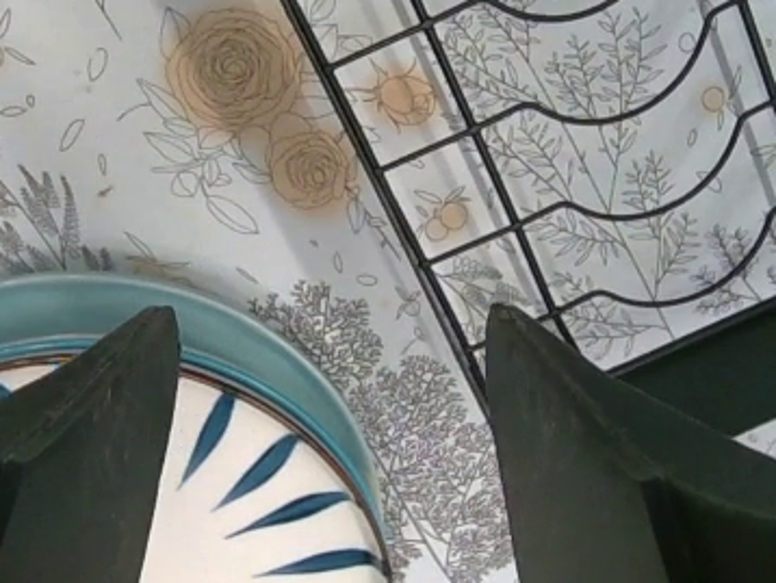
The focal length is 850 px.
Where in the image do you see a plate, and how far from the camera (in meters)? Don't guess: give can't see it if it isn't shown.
<274, 553>, 0.299 m
